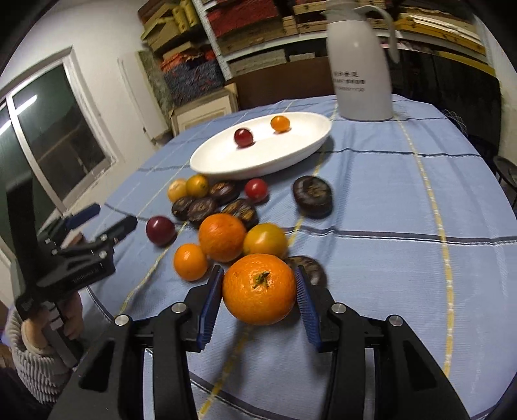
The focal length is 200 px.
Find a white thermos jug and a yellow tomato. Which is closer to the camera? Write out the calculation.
White thermos jug: pixel (361, 79), depth ≈ 28.2 cm
Yellow tomato: pixel (266, 238), depth ≈ 15.8 cm
Compare the depths: 15.8 < 28.2
Answer: yellow tomato
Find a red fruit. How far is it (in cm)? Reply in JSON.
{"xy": [160, 231], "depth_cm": 22.8}
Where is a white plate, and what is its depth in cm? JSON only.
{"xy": [218, 158], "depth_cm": 37.0}
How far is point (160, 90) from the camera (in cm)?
126.5
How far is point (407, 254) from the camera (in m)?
0.134
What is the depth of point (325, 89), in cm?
93.7
